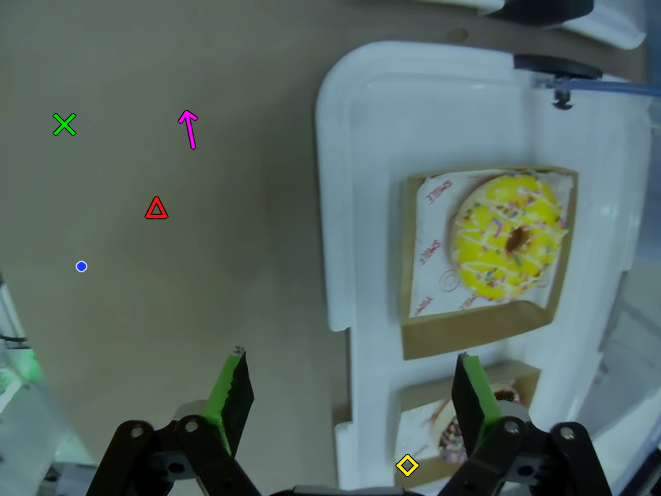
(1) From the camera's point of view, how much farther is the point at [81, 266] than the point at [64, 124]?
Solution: Roughly 1.4 in.
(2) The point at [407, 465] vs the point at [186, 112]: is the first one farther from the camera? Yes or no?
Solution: Yes.
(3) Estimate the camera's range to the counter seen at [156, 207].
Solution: Roughly 8.6 in.
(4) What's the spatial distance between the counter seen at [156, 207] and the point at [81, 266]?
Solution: Roughly 3.0 in.
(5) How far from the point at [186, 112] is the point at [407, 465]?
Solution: Roughly 15.1 in.
